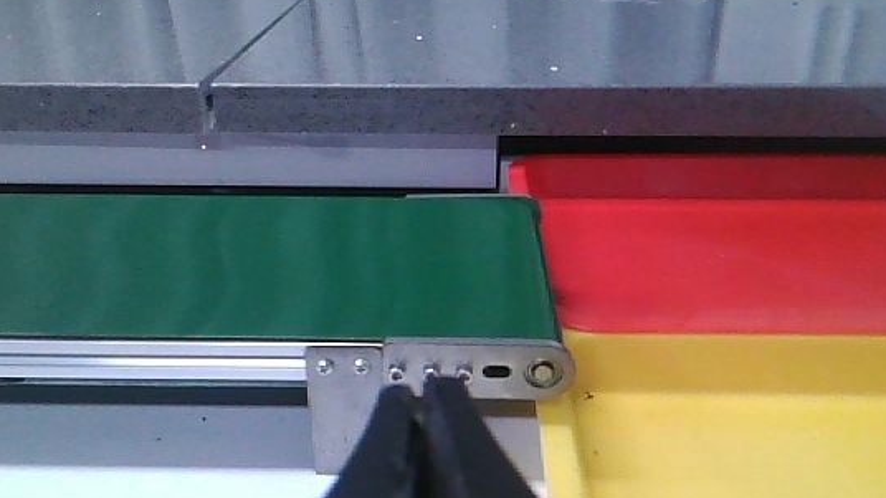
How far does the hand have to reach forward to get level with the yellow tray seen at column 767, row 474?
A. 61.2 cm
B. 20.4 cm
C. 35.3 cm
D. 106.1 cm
B.
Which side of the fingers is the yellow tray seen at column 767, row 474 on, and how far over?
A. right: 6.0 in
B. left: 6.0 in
A.
